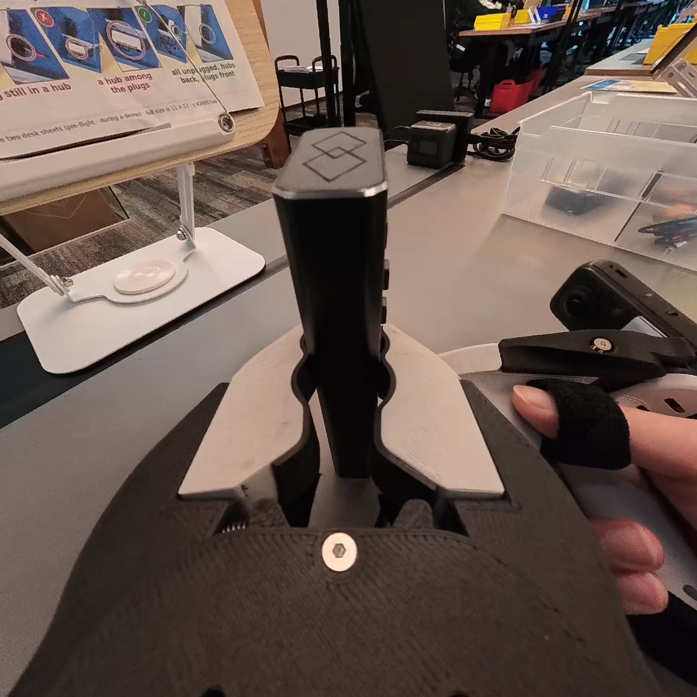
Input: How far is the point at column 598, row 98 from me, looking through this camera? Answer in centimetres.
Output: 41.5 centimetres
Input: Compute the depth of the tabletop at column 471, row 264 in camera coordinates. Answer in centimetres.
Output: 32.7 centimetres
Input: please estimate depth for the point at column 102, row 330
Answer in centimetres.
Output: 27.6 centimetres
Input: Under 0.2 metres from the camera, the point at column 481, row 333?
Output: Nope
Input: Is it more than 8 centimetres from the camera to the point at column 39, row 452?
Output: Yep
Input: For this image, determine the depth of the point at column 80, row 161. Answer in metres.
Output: 0.177 metres
